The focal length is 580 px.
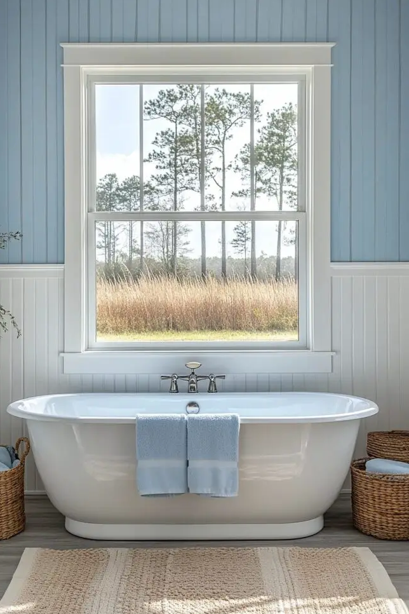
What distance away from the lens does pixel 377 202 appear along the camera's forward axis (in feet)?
11.1

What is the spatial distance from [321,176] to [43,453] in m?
2.11

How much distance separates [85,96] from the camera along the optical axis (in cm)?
340

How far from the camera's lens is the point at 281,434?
262 centimetres

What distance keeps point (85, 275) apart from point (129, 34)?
1.40m

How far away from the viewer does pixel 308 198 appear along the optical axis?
344cm

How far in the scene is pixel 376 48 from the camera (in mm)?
3357

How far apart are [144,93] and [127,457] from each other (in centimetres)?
212

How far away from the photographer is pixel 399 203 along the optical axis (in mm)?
3399

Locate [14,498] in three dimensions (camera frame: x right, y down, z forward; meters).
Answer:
(-0.92, 0.93, 2.84)

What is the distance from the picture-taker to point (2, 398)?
3.39 m

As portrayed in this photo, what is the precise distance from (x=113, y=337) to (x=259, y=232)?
1.07 metres

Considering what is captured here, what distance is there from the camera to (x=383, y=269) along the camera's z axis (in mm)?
3390

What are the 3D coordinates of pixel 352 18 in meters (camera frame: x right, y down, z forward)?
(0.85, -1.66, 3.35)

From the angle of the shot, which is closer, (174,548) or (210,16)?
(174,548)

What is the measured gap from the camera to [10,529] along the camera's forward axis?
280cm

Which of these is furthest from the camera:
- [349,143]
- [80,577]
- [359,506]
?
[349,143]

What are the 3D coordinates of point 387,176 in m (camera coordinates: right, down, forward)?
(1.06, -0.76, 3.39)

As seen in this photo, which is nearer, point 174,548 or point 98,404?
point 174,548

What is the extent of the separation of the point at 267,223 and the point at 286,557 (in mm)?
1855

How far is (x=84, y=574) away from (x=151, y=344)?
1397 millimetres

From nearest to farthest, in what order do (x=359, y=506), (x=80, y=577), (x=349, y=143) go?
(x=80, y=577)
(x=359, y=506)
(x=349, y=143)
